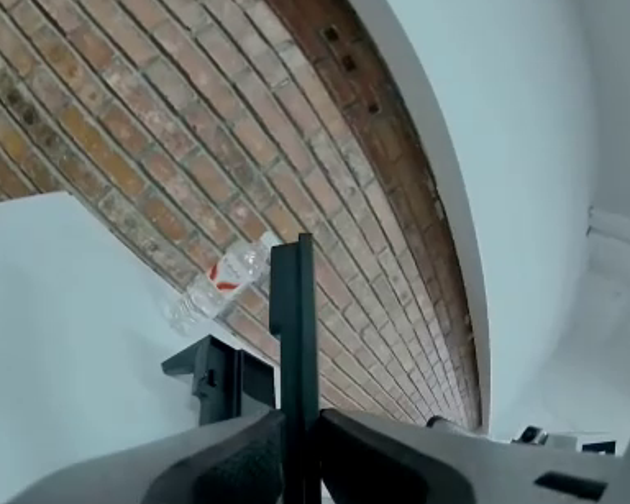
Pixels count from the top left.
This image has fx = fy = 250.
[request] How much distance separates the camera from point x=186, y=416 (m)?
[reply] It's about 0.24 m away.
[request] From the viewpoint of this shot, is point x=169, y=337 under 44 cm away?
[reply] Yes.
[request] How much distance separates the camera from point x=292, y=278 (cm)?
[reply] It's 12 cm away.
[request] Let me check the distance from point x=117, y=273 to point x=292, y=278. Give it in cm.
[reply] About 38 cm, straight-line.
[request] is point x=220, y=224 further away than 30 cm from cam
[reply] Yes.
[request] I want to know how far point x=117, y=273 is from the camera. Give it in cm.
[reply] Depth: 34 cm.
